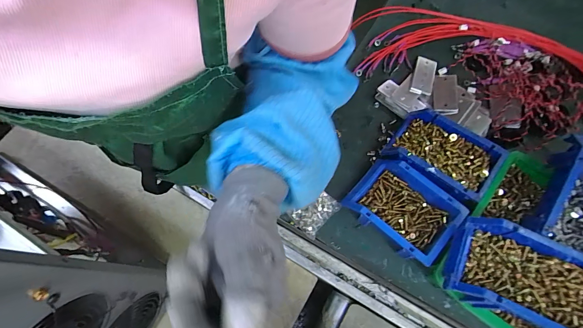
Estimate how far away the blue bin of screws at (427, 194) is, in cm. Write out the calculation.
Edge pixels: (362, 178), (448, 241)
True size ≈ 17.1 cm
Apparent size = √((448 - 362)² + (241 - 178)²) = 107 px
Focal length ≈ 310 px
Distance from the camera = focal length · true size / apparent size = 310 · 17.1 / 107 = 49.5 cm
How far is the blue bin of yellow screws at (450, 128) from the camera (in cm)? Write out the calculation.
Edge pixels: (398, 128), (491, 180)
True size ≈ 17.7 cm
Apparent size = √((491 - 398)² + (180 - 128)²) = 107 px
Distance from the camera = focal length · true size / apparent size = 310 · 17.7 / 107 = 51.3 cm
